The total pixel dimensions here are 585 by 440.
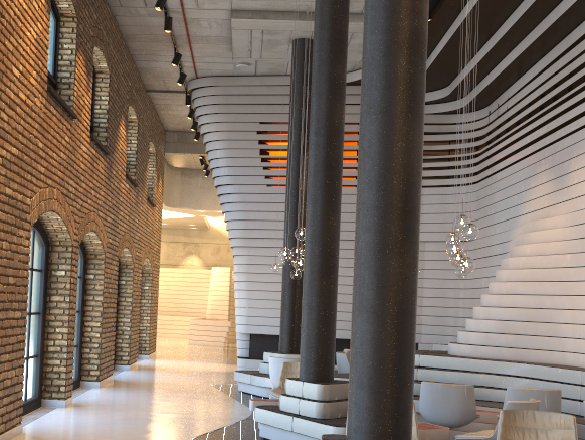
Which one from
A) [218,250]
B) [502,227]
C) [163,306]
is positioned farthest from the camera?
[218,250]

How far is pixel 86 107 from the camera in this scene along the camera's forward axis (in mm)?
12495

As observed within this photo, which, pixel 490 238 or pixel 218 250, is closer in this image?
pixel 490 238

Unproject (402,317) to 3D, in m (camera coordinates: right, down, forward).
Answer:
(0.62, 0.56, 5.12)

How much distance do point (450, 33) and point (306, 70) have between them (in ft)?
7.97

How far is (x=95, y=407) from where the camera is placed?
11.8 meters

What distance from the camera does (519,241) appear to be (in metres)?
13.4

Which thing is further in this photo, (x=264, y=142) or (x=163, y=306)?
(x=163, y=306)

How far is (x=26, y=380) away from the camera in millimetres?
10875

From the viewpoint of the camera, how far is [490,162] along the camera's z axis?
16.1 meters

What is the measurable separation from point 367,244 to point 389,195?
301 millimetres

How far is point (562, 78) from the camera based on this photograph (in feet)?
42.8

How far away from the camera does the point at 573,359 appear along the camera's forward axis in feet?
37.6

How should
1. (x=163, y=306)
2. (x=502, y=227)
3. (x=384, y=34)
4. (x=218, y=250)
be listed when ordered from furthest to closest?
1. (x=218, y=250)
2. (x=163, y=306)
3. (x=502, y=227)
4. (x=384, y=34)

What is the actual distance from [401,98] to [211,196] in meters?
25.9

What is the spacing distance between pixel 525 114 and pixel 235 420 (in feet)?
22.8

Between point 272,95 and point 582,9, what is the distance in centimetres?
754

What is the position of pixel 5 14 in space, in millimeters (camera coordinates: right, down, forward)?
(-2680, -1918, 8207)

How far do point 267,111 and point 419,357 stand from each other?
739 centimetres

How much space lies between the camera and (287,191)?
49.4ft

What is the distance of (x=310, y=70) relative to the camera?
15.2 m

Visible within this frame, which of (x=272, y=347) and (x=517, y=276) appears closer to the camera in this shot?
(x=517, y=276)

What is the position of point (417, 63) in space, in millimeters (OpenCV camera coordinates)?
(710, -890, 5277)
